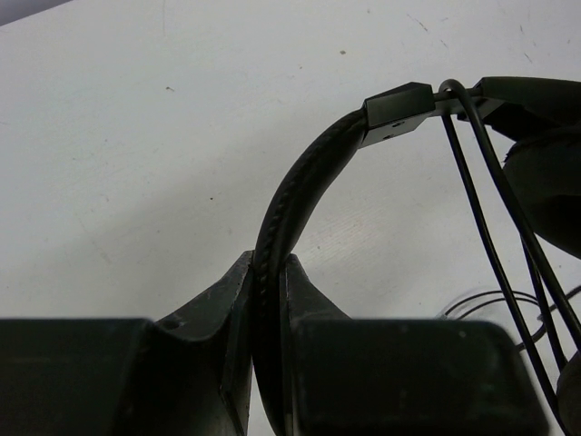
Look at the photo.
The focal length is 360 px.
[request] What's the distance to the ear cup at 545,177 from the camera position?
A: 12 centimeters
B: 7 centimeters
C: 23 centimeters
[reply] A
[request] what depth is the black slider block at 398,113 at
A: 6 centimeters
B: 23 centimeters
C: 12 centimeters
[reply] C
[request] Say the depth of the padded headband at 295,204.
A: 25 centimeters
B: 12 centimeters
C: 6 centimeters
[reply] B
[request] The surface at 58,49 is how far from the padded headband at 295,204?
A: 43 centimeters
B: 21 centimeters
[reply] A
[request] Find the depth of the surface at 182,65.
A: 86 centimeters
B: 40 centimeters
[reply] B
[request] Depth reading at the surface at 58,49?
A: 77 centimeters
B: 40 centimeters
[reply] B
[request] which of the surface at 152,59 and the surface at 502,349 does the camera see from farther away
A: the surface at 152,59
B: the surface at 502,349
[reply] A
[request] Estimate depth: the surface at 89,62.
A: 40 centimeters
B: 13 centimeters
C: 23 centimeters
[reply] A
